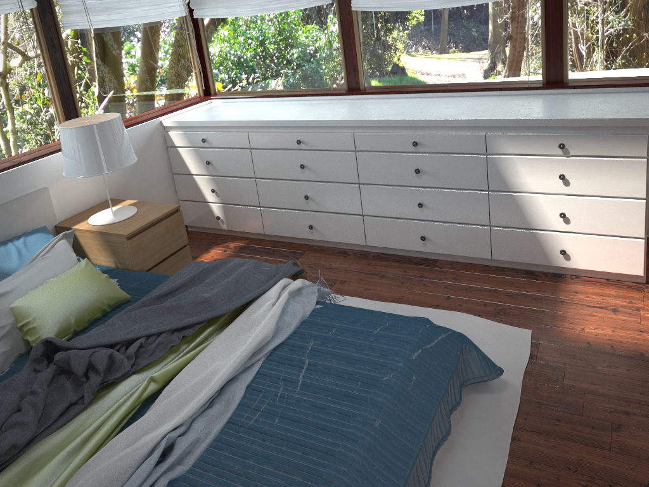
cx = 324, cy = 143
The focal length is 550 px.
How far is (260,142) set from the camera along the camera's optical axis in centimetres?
366

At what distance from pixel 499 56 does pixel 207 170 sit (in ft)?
6.98

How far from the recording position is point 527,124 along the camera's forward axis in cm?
284

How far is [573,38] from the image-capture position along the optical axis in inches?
129

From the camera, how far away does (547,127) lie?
281 centimetres

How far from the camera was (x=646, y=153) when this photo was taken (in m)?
2.62

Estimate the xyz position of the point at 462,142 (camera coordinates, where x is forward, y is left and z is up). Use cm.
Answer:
(302, -75, 0)

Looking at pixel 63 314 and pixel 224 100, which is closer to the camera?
pixel 63 314

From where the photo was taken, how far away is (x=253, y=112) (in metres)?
3.90

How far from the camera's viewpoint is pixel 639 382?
2.18 metres

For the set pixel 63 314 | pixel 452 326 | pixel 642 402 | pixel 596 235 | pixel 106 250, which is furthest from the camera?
pixel 106 250

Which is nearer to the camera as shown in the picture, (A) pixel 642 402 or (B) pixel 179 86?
(A) pixel 642 402

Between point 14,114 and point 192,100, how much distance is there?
58.6 inches

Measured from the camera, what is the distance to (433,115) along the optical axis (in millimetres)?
3140

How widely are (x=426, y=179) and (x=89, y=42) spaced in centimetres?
236

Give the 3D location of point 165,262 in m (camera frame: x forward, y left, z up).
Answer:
(3.22, 0.92, -0.69)

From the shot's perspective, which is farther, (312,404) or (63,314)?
(63,314)

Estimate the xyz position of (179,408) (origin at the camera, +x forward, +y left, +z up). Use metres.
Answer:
(1.87, 0.49, -0.90)

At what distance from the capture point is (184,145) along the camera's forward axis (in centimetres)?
399

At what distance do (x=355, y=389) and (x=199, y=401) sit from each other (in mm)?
524

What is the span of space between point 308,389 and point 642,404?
126cm

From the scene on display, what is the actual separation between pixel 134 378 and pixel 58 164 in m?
1.74

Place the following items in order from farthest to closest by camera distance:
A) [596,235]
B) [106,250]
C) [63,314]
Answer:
[106,250]
[596,235]
[63,314]
